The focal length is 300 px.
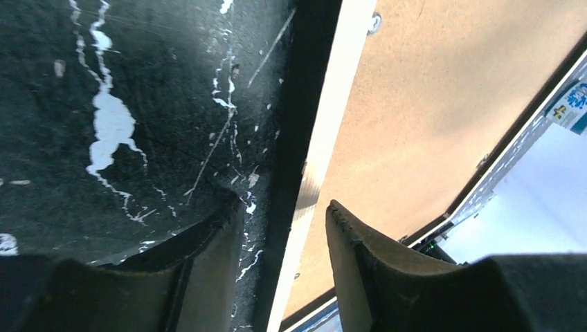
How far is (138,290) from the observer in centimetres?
4.7

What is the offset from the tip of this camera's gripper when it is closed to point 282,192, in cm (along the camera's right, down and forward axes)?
(-0.1, -0.6, 0.2)

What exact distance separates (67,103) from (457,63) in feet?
0.626

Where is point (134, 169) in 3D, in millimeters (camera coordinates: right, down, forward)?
(-53, 0, 103)

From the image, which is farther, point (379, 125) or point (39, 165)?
point (379, 125)

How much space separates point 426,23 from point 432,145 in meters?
0.125

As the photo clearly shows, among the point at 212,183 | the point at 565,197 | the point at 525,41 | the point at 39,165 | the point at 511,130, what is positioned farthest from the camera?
the point at 565,197

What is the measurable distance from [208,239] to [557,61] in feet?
1.193

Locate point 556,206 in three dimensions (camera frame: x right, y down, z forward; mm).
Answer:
(575, 80, 632)

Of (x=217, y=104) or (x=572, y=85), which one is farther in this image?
(x=572, y=85)

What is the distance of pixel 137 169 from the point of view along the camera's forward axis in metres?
0.104

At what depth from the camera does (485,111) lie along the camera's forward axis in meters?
0.258

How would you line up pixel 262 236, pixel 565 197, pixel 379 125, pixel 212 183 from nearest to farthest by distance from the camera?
pixel 212 183, pixel 379 125, pixel 262 236, pixel 565 197

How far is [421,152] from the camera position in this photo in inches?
9.06

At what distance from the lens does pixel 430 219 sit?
1.370 ft

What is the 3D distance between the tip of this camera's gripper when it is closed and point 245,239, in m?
0.044

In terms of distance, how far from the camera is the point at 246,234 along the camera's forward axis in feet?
0.571

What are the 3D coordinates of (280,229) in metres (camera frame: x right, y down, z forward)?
(-0.004, 0.034, 0.167)

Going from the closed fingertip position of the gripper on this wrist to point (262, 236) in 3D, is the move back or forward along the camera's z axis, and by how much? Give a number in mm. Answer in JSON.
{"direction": "forward", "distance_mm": 37}

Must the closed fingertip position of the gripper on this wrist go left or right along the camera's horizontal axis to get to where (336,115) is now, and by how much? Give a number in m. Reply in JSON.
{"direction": "right", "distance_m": 0.021}

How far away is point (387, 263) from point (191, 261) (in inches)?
1.84

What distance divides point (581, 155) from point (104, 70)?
2.606 ft

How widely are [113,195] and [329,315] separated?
1.533 feet

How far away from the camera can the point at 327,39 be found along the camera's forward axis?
9.5cm

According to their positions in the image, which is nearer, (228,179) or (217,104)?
(217,104)

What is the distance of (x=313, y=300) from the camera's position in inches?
12.47

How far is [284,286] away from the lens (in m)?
0.210
